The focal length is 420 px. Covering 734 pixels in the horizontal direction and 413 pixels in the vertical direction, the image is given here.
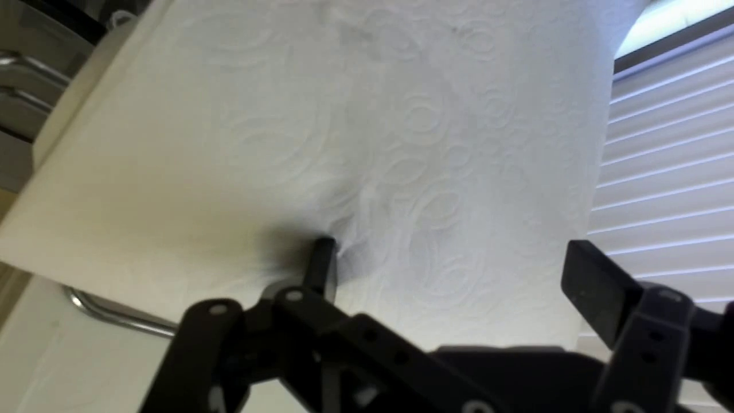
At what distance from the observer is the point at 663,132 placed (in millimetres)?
346

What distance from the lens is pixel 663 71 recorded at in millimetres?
364

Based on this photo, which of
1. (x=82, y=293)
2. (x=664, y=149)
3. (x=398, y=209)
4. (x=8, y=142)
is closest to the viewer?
(x=398, y=209)

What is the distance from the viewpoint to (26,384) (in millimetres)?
190

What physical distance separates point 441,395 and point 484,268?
0.130 meters

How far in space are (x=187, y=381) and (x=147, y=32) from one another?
97 mm

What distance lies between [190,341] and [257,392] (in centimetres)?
19.0

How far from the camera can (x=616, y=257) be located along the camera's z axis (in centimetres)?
33.2

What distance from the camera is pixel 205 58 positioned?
127mm

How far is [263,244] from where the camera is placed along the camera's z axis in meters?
0.149

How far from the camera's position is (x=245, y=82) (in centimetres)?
13.3

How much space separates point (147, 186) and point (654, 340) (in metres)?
0.139

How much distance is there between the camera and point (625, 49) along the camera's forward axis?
429mm

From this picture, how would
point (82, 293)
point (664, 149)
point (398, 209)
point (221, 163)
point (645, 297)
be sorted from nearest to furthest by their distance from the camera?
point (645, 297)
point (221, 163)
point (398, 209)
point (82, 293)
point (664, 149)

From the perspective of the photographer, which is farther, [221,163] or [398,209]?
[398,209]

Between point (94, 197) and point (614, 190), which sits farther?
point (614, 190)

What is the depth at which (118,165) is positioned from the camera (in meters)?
0.125

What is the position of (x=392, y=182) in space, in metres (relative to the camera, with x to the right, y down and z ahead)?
(0.009, -0.010, 0.162)

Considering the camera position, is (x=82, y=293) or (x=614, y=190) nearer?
(x=82, y=293)

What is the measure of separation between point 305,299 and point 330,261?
2.4cm

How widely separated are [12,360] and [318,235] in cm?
15.7

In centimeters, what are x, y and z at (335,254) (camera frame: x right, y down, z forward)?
(-1.2, 1.7, 15.1)

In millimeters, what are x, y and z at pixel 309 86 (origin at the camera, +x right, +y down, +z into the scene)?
(-20, -41, 143)
